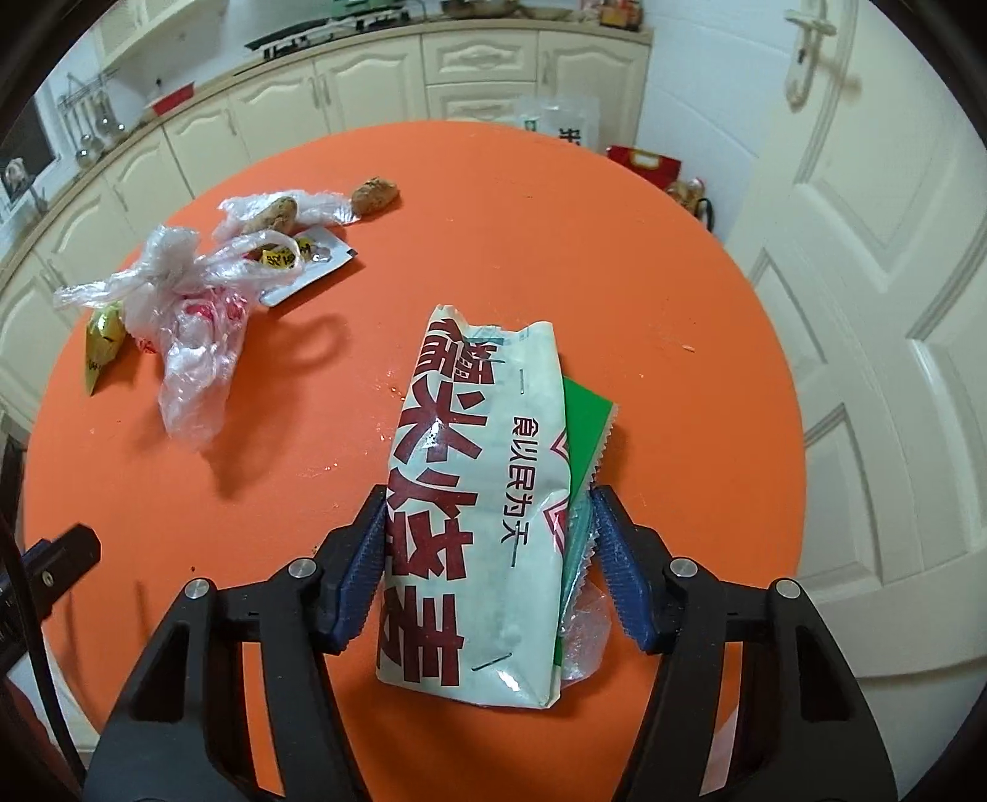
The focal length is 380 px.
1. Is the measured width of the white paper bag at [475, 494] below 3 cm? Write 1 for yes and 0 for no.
0
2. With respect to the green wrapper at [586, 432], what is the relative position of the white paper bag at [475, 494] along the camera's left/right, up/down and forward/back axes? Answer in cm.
3.4 cm to the left, then 1.5 cm down, then 1.5 cm back.
